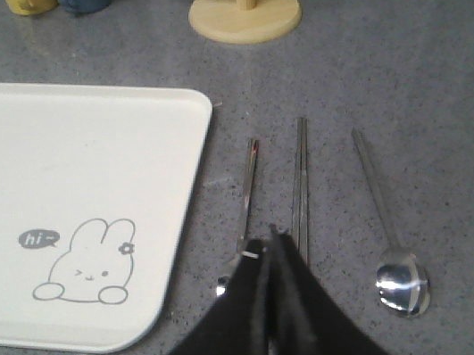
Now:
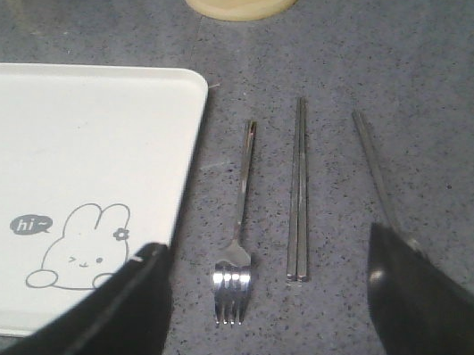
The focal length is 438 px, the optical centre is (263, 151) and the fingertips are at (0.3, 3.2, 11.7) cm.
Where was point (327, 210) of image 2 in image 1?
[327, 226]
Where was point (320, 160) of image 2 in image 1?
[321, 178]
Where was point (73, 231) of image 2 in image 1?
[80, 245]
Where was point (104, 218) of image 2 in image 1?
[110, 232]
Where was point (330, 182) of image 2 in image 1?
[331, 198]
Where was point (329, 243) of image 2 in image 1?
[330, 257]
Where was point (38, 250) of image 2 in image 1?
[46, 263]
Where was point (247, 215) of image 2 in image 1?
[249, 230]
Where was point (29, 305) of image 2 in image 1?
[36, 317]
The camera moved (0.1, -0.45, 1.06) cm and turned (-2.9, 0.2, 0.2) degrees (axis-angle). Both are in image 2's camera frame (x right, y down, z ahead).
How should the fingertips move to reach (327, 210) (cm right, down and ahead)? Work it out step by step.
Same point in image 1: (327, 226)
Lens distortion: small
Corrected for the turn = (327, 226) rotated by (2.9, -0.2, -0.2) degrees = (325, 203)
Parallax in y = 203 − 210 = -7 px, too small to triangulate
Depth ≈ 33.8 cm
Right of the camera = (x − centre x) × depth ÷ focal length = (327 − 263) × 33.8 ÷ 438 = 4.9 cm
Down from the camera = (y − centre y) × depth ÷ focal length = (210 − 151) × 33.8 ÷ 438 = 4.6 cm
From the fingertips = (right, down, depth) − fingertips = (4.9, 4.6, 33.8) − (0.3, 3.2, 11.7) = (4.6, 1.4, 22.1) cm
Between the fingers? no
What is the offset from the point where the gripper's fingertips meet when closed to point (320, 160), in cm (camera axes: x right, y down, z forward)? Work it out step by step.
Same point in image 1: (321, 178)
Lens distortion: small
Corrected for the turn = (321, 178) rotated by (2.9, -0.2, -0.2) degrees = (319, 156)
Parallax in y = 156 − 160 = -4 px, too small to triangulate
Depth ≈ 37.1 cm
Right of the camera = (x − centre x) × depth ÷ focal length = (320 − 263) × 37.1 ÷ 438 = 4.8 cm
Down from the camera = (y − centre y) × depth ÷ focal length = (160 − 151) × 37.1 ÷ 438 = 0.8 cm
From the fingertips = (right, down, depth) − fingertips = (4.8, 0.8, 37.1) − (0.3, 3.2, 11.7) = (4.5, -2.4, 25.4) cm
Between the fingers? no
